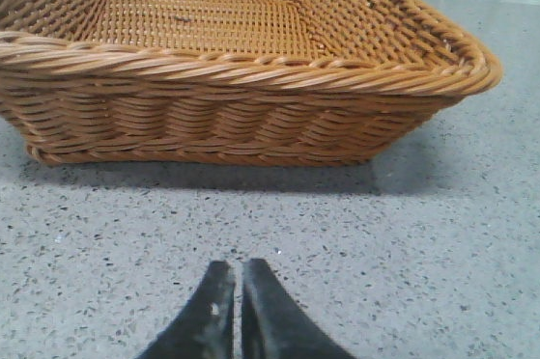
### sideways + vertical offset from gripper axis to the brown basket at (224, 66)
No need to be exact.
Left by 0 cm; up by 5 cm

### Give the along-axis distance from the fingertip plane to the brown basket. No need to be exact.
Roughly 8 cm

